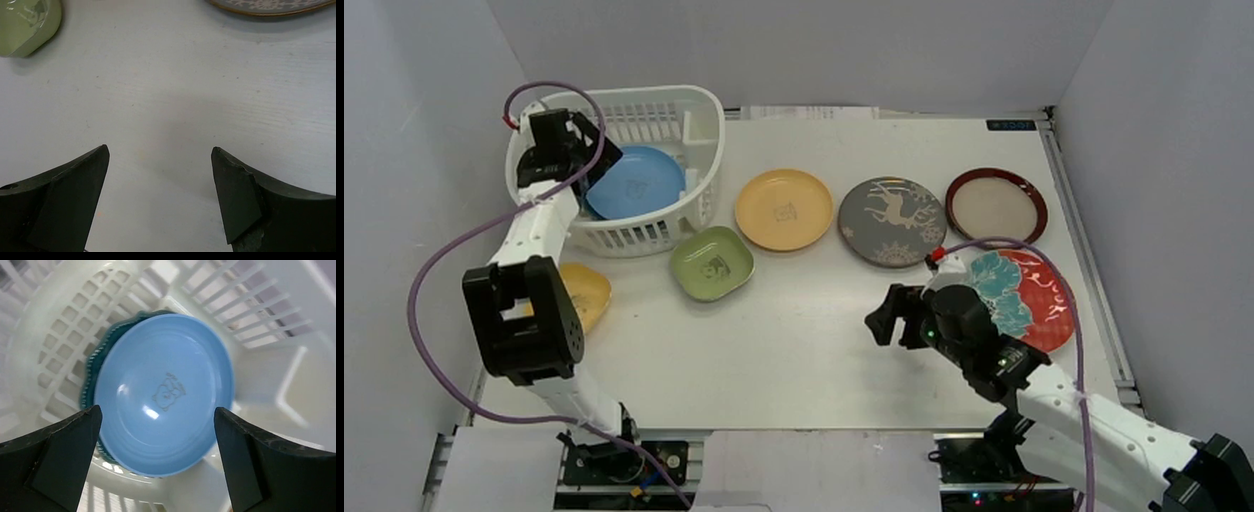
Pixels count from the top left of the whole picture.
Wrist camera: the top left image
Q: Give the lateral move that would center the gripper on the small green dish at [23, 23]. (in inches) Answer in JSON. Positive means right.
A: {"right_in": -9.4}
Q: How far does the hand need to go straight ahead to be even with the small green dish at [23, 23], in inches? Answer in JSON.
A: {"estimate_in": 10.7}
